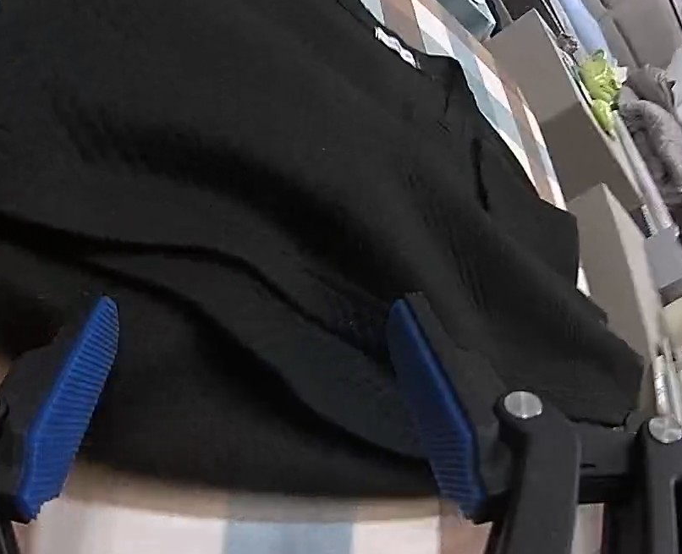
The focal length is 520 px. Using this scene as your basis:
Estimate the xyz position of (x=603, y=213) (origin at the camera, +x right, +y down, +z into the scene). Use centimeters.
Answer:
(44.4, -8.2, 78.9)

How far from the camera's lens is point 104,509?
168 millimetres

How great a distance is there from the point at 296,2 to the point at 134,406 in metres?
0.316

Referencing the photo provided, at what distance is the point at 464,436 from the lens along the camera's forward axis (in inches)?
3.18

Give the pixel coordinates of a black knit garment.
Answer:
(235, 176)

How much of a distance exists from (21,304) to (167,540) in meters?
0.110

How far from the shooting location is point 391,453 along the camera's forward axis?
0.259 meters

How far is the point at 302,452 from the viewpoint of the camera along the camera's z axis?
0.739ft

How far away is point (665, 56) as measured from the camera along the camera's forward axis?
368.7 centimetres

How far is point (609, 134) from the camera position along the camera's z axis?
1267mm

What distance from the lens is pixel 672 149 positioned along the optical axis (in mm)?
2528

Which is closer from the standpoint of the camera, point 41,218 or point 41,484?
point 41,484

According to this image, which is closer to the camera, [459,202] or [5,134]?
[5,134]

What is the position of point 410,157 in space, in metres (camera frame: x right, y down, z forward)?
(0.041, -0.067, 0.292)

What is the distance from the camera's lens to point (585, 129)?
113.0cm

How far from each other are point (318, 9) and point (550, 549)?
403 mm

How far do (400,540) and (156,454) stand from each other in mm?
171

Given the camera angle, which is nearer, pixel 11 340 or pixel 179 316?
pixel 11 340
